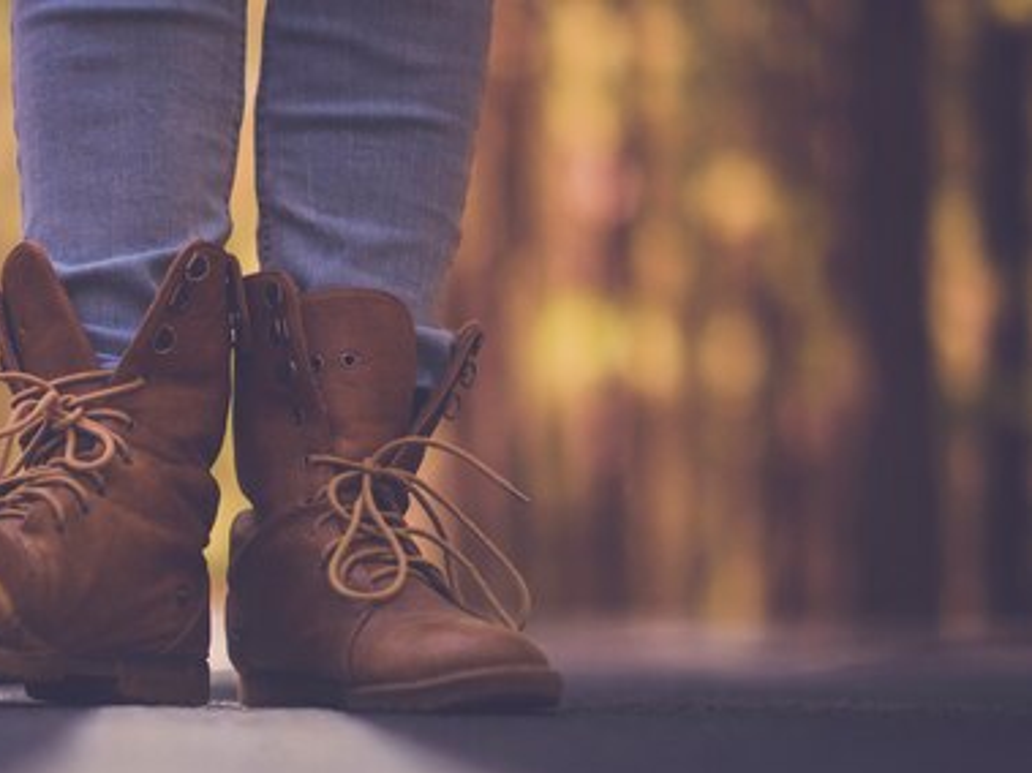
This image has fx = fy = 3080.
[INFO] the brown leather boot @ 58,510 to the rubber heel @ 129,684 dist: 0.10 m
[INFO] the rubber heel @ 129,684 max extent: 0.09 m
[INFO] depth to the rubber heel @ 129,684: 1.56 m
